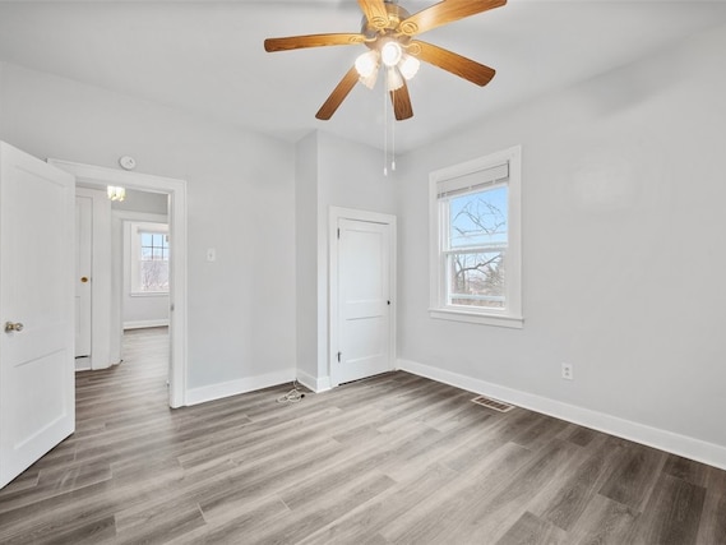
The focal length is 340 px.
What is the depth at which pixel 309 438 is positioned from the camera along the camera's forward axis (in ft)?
8.14

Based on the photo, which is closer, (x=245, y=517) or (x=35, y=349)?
(x=245, y=517)

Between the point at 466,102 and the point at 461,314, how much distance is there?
2.01 m

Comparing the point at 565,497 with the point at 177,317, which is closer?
the point at 565,497

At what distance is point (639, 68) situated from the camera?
95.4 inches

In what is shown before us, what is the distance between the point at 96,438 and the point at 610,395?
386 cm

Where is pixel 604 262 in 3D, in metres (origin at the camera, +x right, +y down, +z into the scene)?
(1.83, -0.08, 2.60)

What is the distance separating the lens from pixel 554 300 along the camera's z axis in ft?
9.41

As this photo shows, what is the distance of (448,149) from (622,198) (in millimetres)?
1683

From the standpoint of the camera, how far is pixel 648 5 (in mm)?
1970

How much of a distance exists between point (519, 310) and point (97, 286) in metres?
4.89

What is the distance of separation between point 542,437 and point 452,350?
1241 millimetres

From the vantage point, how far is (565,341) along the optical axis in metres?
2.80

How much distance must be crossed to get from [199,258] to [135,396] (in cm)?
156

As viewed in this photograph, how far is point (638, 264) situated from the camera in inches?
96.2

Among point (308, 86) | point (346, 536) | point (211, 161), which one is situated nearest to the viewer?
point (346, 536)

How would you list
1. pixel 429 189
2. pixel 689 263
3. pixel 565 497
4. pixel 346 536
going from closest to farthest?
pixel 346 536, pixel 565 497, pixel 689 263, pixel 429 189

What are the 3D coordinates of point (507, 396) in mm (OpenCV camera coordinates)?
(1337, 1152, 3168)

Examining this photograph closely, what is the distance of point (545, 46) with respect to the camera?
7.41ft

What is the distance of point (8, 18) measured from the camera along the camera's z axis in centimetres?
194

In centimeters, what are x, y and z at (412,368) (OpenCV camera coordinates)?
(59, 115, 406)

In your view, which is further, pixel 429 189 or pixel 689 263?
pixel 429 189

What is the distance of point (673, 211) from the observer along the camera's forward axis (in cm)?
230
